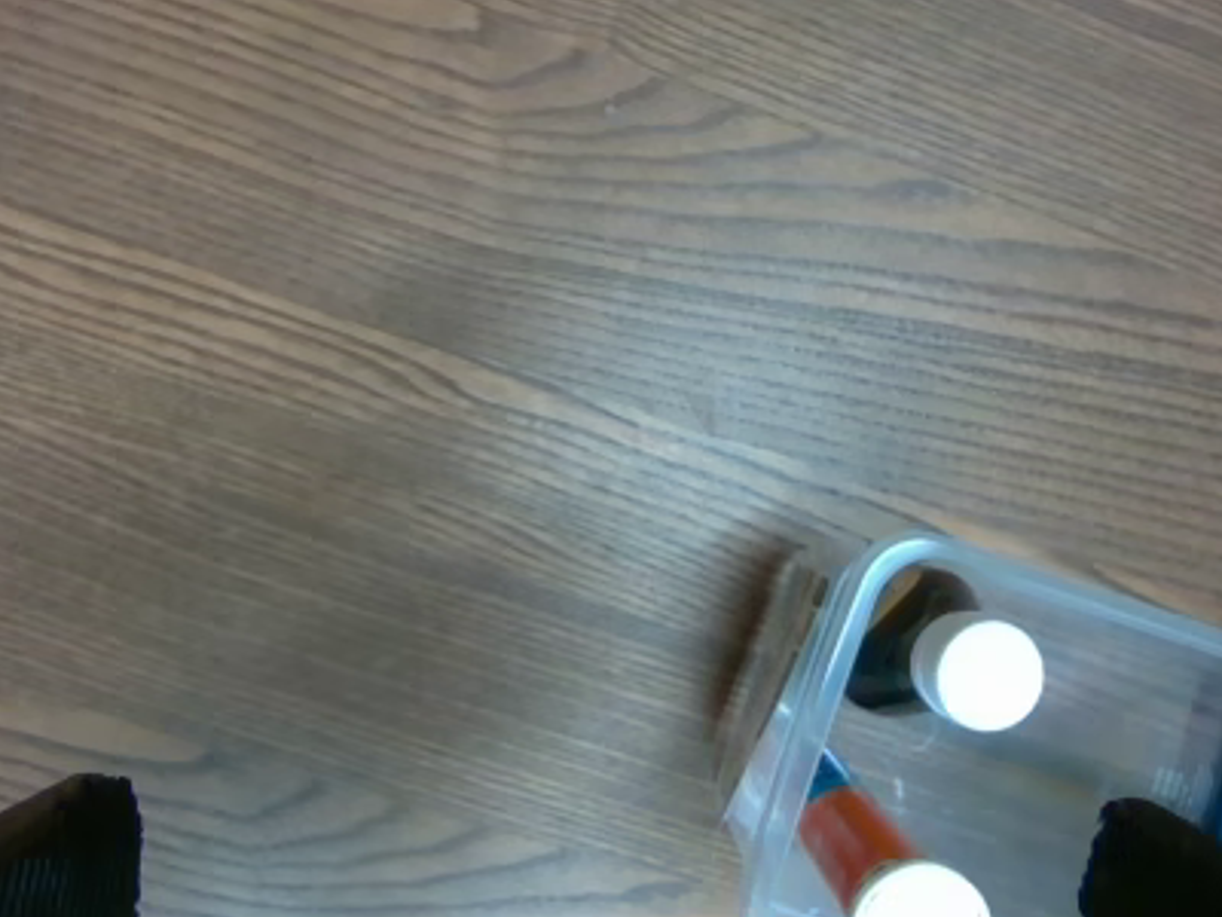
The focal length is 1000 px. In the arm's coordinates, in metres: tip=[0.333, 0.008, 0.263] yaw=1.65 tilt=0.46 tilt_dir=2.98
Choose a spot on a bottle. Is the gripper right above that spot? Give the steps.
Bottle: pixel (948, 661)
Where the gripper would land: (520, 566)
Error right in the picture ≈ 0.109 m
Error up in the picture ≈ -0.015 m
Picture right, in the arm's axes = (cos(yaw), sin(yaw)) = (cos(1.65), sin(1.65)) = (-0.079, 0.997)
Picture up, in the arm's axes = (-sin(yaw), cos(yaw)) = (-0.997, -0.079)
Move = error right · picture right + error up · picture up = 0.109 · (-0.079, 0.997) + (-0.015) · (-0.997, -0.079) = (0.006, 0.110) m
New position = tip + move = (0.333, 0.008) + (0.006, 0.110) = (0.339, 0.118) m
Distance to move = √(0.006² + 0.110²) = 0.110 m
Lined up (within 0.02 m)? 0.110 ≥ 0.02, so no
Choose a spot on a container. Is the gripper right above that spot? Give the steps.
Container: pixel (1131, 735)
Where the gripper would land: (520, 566)
Error right in the picture ≈ 0.240 m
Error up in the picture ≈ -0.067 m
Picture right, in the arm's axes = (cos(yaw), sin(yaw)) = (cos(1.65), sin(1.65)) = (-0.079, 0.997)
Picture up, in the arm's axes = (-sin(yaw), cos(yaw)) = (-0.997, -0.079)
Move = error right · picture right + error up · picture up = 0.240 · (-0.079, 0.997) + (-0.067) · (-0.997, -0.079) = (0.048, 0.245) m
New position = tip + move = (0.333, 0.008) + (0.048, 0.245) = (0.381, 0.253) m
Distance to move = √(0.048² + 0.245²) = 0.250 m
Lined up (within 0.02 m)? 0.250 ≥ 0.02, so no
